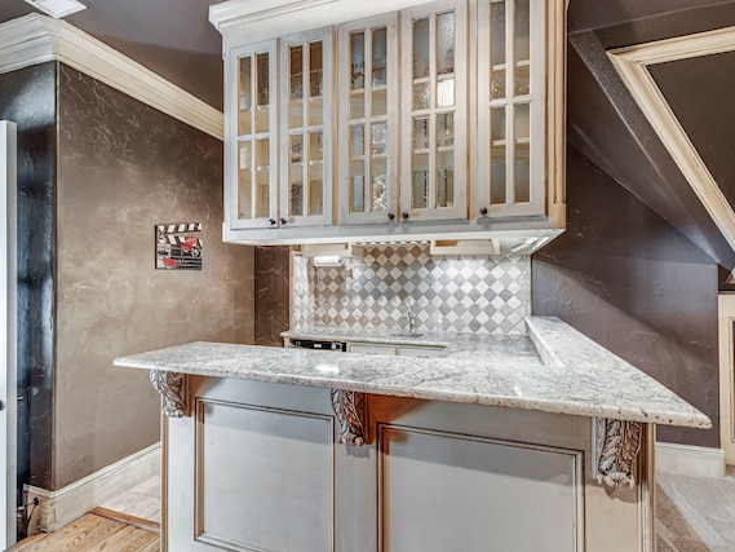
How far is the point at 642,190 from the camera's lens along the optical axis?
283cm

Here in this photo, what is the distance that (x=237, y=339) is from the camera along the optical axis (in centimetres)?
390

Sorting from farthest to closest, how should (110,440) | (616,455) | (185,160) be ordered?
1. (185,160)
2. (110,440)
3. (616,455)

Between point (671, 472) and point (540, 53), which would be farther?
point (671, 472)

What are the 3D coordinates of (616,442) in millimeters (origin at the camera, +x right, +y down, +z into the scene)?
(707, 471, 1077)

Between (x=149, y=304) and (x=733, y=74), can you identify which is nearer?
(x=733, y=74)

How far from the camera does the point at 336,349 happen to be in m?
3.39

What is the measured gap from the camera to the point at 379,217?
185 centimetres

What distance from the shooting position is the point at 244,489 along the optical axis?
169 cm

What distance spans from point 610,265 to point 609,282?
0.14 m

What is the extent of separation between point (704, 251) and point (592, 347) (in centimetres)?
194

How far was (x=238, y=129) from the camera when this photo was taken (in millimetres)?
2125

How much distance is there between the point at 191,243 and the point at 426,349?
2134 millimetres

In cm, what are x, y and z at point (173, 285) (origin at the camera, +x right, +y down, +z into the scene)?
(-153, 7, 318)

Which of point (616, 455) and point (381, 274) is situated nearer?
point (616, 455)

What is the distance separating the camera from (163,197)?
10.2 feet

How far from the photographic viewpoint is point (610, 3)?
160 centimetres

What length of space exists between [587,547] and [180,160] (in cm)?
350

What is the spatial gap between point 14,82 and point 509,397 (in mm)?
3300

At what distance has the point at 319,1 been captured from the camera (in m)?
1.88

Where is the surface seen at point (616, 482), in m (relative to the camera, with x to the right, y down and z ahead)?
(0.72, 0.59, 1.09)

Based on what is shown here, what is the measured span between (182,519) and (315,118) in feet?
6.44

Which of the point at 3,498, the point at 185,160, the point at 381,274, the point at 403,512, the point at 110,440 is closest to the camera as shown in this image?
the point at 403,512
